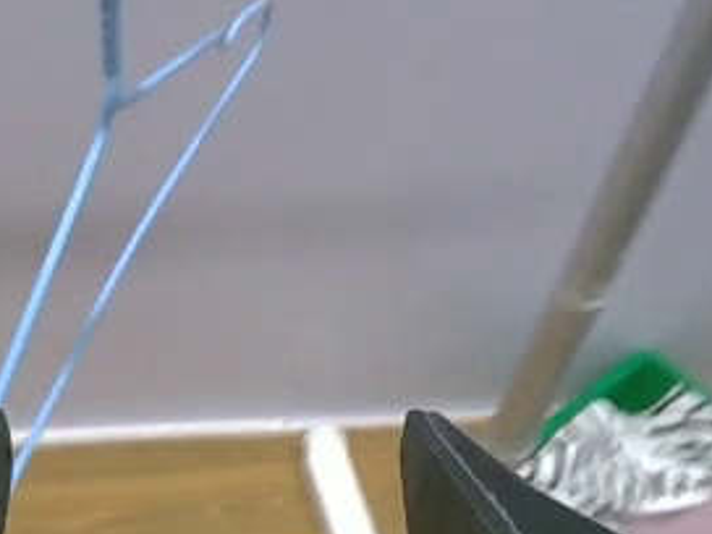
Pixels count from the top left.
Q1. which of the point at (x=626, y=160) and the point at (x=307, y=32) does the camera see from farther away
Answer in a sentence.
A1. Depth comparison of the point at (x=626, y=160) and the point at (x=307, y=32): the farther is the point at (x=307, y=32).

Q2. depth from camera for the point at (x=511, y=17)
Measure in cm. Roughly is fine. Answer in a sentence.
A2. Measured from the camera, the point at (x=511, y=17) is 61 cm away.

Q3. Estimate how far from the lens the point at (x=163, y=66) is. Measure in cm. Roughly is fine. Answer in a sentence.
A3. From where the picture was taken, the point at (x=163, y=66) is about 57 cm away.

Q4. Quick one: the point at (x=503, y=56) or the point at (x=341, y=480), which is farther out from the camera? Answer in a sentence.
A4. In terms of distance to the camera, between the point at (x=341, y=480) and the point at (x=503, y=56) the larger belongs to the point at (x=341, y=480).

